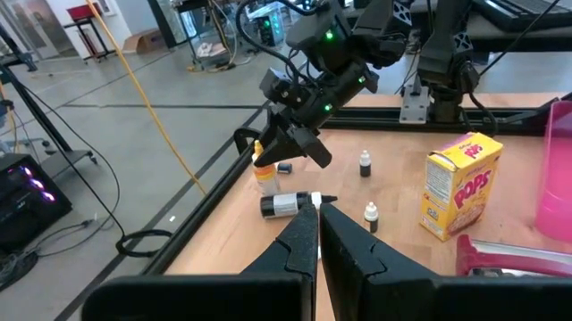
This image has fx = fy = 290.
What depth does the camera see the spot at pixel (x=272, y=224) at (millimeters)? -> I'd estimate 454 mm.
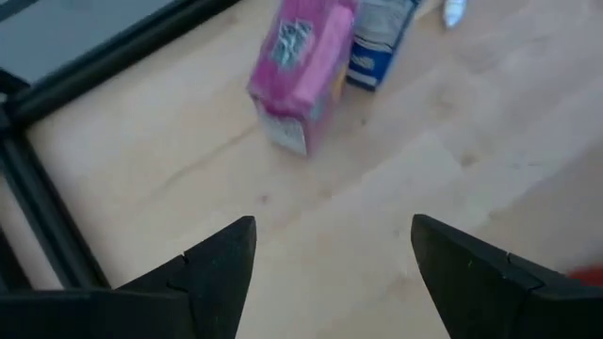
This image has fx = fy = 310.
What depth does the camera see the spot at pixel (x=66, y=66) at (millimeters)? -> I'd estimate 261 mm.
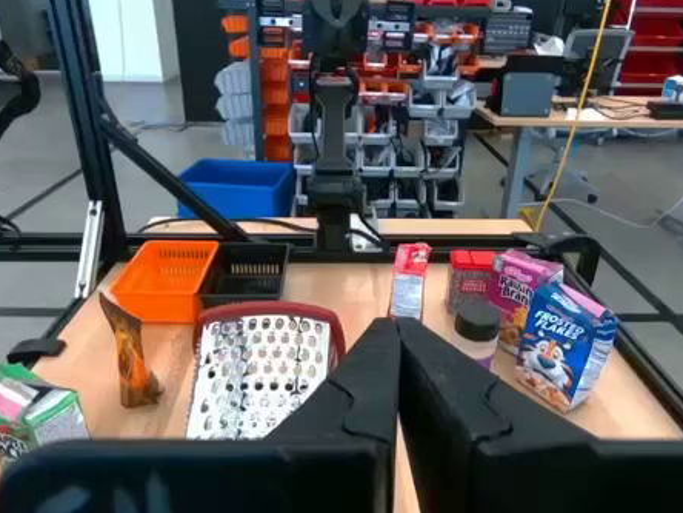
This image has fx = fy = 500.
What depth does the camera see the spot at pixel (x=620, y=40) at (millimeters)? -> I'd estimate 3114 mm.
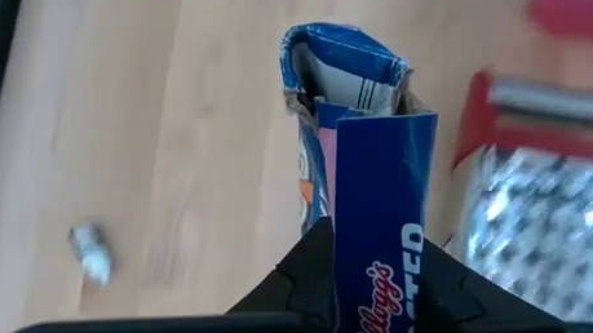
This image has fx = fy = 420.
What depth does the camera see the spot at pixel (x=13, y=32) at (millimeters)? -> I'd estimate 405 mm.
